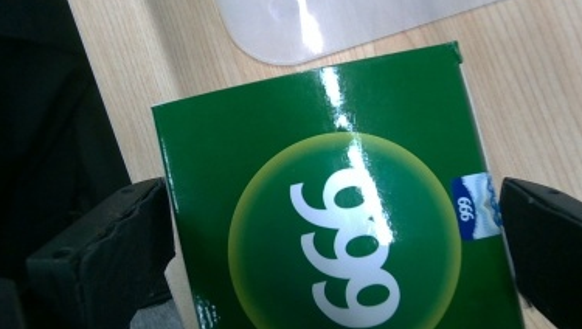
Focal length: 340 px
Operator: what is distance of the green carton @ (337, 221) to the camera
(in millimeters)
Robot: 79 mm
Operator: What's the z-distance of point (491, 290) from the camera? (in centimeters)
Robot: 7.8 cm
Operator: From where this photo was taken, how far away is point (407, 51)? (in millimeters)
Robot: 80 mm
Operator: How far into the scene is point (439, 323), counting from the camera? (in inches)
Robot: 3.0 in
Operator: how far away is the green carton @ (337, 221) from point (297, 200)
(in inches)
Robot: 0.4 in
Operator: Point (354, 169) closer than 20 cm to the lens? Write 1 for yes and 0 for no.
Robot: 1
